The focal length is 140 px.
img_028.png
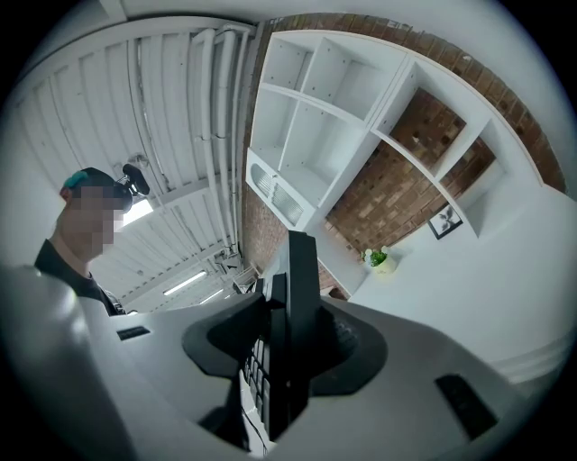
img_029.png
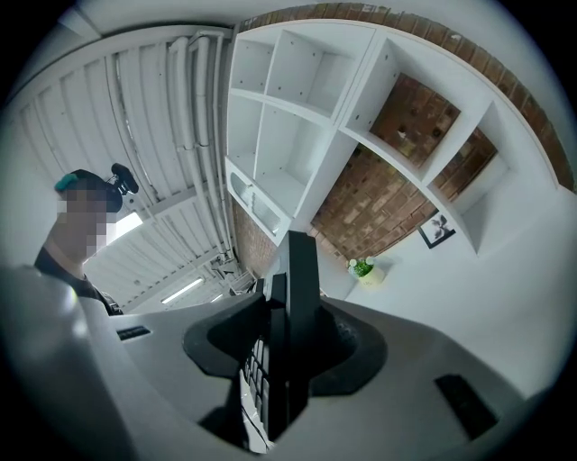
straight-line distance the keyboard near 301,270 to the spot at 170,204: 2.16m.
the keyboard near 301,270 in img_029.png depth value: 0.10m.
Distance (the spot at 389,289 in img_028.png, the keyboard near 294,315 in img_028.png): 0.66m.
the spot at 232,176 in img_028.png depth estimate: 1.65m.
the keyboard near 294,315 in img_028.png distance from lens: 0.08m.
